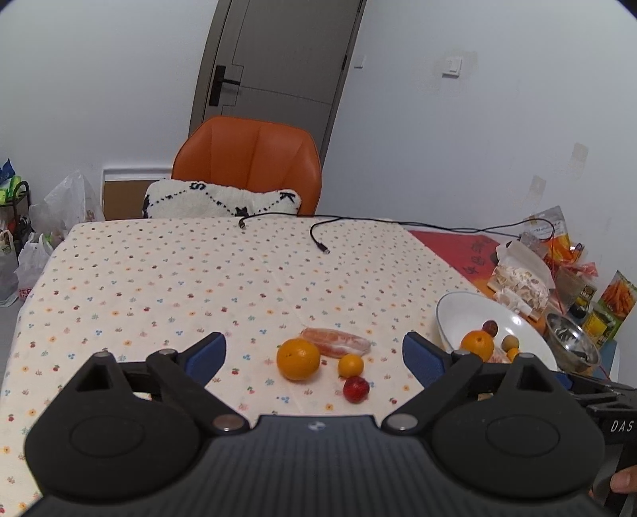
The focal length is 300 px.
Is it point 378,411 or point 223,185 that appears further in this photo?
point 223,185

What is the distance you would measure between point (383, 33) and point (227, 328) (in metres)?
1.746

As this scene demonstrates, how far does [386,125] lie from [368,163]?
9.32 inches

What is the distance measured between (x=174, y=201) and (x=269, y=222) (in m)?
0.376

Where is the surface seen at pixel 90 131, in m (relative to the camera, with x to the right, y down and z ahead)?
(-1.194, -0.709, 1.101)

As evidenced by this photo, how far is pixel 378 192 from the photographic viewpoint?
1446 millimetres

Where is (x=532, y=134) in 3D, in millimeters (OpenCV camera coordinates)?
(735, -446, 732)

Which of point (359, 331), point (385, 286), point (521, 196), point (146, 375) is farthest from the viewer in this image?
point (521, 196)

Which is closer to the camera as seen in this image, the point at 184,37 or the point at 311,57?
the point at 184,37

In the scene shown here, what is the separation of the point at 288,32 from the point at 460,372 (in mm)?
1838

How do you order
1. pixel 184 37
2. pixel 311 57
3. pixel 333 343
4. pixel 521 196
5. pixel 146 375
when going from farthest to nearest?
pixel 311 57, pixel 184 37, pixel 521 196, pixel 333 343, pixel 146 375

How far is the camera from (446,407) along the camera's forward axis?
6.7cm

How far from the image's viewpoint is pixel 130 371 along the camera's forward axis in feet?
0.270

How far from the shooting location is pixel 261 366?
262 mm

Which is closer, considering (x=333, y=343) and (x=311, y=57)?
(x=333, y=343)

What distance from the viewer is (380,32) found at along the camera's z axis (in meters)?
1.275

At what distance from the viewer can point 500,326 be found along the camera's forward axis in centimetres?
38.4

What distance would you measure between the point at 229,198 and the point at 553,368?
33.53 inches

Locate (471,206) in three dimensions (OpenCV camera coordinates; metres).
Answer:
(0.586, -0.223, 0.998)

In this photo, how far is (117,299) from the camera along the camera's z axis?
0.908ft

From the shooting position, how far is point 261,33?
48.75 inches

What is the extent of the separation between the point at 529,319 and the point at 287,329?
0.470 metres

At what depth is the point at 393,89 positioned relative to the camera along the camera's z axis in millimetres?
1278
